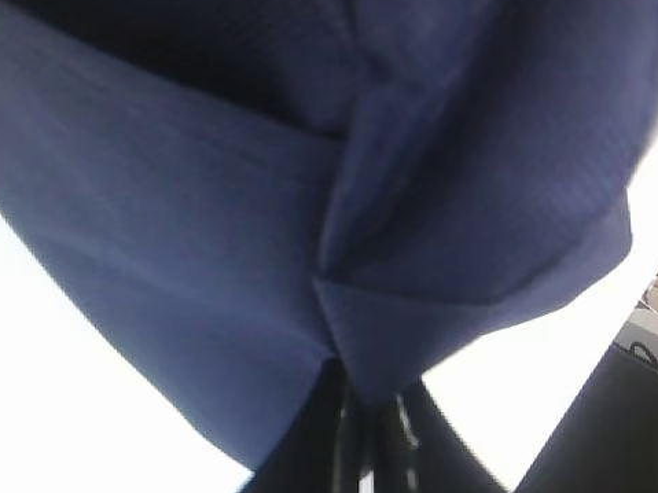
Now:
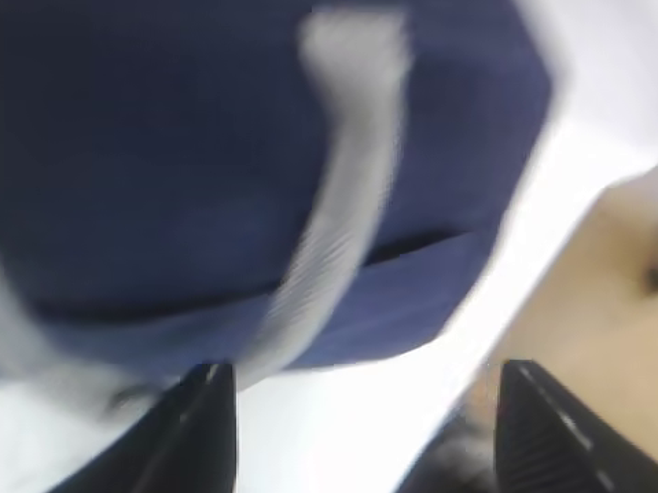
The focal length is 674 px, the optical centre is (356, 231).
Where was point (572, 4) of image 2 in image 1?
out of view
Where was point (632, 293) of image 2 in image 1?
out of view
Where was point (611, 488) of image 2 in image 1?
on the gripper
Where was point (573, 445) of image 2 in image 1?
on the gripper
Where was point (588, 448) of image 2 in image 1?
on the gripper
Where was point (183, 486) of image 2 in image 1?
on the gripper
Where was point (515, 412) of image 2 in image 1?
on the gripper
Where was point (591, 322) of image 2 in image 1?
out of view
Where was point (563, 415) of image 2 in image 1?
on the gripper
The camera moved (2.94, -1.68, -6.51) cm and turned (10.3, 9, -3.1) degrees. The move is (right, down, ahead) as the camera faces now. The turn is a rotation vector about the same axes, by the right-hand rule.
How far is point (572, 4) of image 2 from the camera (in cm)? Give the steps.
Match in image 1: out of view, so can't triangulate
Depth by eye ≈ 47.3 cm
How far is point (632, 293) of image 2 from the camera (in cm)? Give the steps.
Match in image 1: out of view, so can't triangulate
Depth by eye ≈ 143.6 cm
